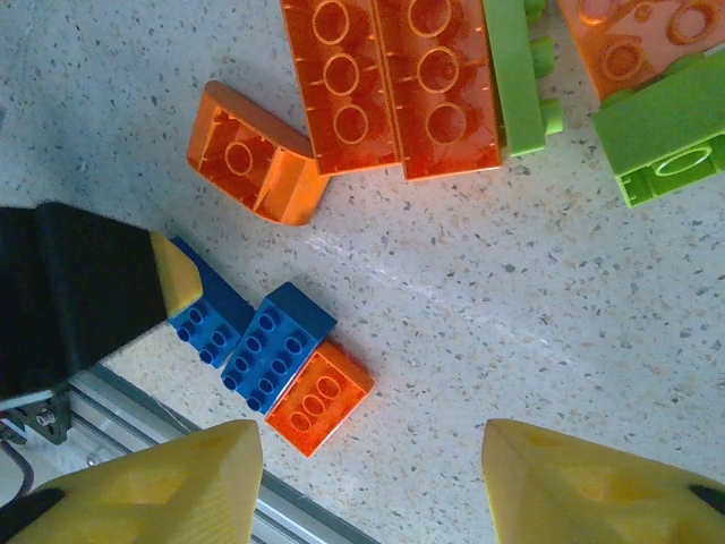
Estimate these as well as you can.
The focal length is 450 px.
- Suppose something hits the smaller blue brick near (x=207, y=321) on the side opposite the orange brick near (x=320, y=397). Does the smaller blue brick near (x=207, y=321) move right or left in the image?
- right
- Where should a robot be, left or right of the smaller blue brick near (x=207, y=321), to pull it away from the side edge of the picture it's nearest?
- right
